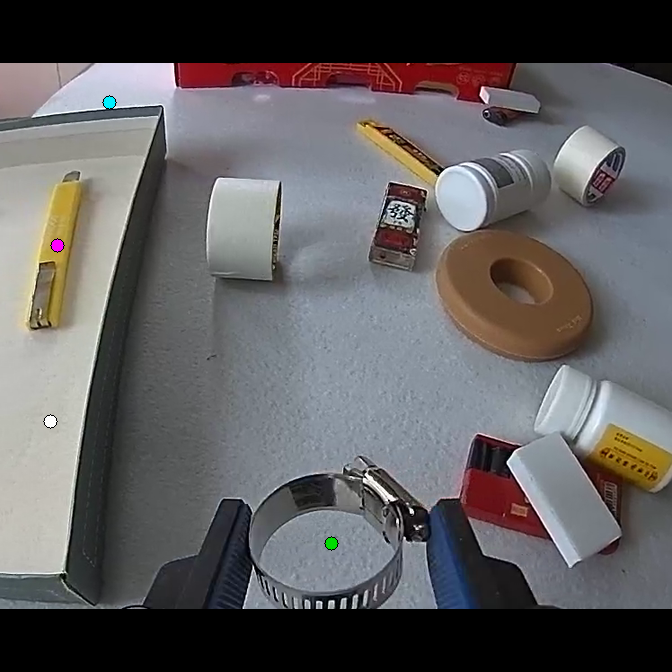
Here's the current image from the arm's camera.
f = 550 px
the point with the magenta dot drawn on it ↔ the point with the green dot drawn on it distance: 20 cm
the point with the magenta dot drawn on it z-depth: 26 cm
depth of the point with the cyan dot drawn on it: 40 cm
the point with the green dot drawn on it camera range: 19 cm
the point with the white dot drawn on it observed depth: 20 cm
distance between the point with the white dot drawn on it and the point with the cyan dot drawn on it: 31 cm
